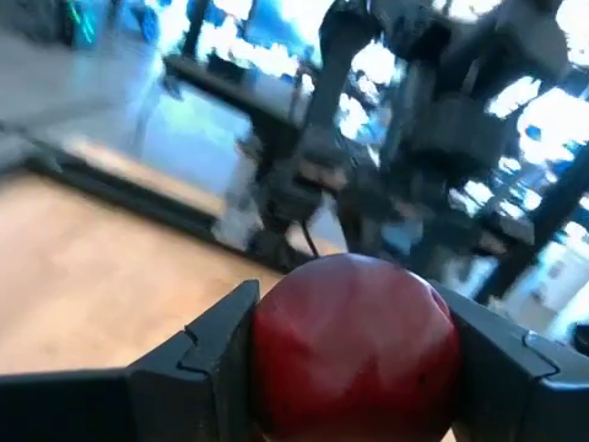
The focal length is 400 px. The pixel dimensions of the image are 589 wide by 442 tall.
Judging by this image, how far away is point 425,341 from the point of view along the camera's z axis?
0.075 metres

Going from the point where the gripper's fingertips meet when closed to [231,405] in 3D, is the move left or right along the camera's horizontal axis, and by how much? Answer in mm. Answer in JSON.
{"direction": "left", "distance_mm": 26}

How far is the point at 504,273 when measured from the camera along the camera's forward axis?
2.008 ft

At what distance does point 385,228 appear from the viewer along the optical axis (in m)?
0.279

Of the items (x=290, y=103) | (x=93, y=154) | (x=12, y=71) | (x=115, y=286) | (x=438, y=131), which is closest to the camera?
(x=438, y=131)

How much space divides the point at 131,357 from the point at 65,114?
3020 mm

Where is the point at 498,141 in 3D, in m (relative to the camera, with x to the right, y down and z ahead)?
(0.126, -0.049, 0.242)

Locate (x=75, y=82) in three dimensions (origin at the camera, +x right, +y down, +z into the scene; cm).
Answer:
(-191.6, -120.9, 351.4)

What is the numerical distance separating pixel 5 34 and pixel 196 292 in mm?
4626

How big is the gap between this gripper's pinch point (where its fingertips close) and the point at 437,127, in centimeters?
18.8

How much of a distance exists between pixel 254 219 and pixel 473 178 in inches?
18.71

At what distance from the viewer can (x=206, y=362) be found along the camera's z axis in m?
0.064

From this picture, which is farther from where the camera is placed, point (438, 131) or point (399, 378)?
point (438, 131)

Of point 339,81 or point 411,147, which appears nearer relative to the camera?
point 411,147

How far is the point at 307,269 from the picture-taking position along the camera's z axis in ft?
0.289

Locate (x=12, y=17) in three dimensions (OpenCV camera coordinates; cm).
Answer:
(-276.3, -199.5, 395.7)

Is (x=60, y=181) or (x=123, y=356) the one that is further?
(x=60, y=181)

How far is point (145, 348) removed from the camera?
15.97 inches

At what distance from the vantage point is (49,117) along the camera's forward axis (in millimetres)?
2753

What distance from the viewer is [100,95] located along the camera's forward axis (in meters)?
3.501

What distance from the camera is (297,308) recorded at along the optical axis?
3.15 inches

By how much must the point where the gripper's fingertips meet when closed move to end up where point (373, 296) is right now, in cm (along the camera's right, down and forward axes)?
(0.3, -0.5, -3.0)

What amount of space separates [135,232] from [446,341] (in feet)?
1.796

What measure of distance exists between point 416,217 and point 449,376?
216 mm

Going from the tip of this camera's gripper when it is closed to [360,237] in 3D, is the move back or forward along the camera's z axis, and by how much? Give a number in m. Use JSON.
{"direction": "forward", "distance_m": 0.179}

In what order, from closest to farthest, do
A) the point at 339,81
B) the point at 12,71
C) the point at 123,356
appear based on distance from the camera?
1. the point at 123,356
2. the point at 339,81
3. the point at 12,71
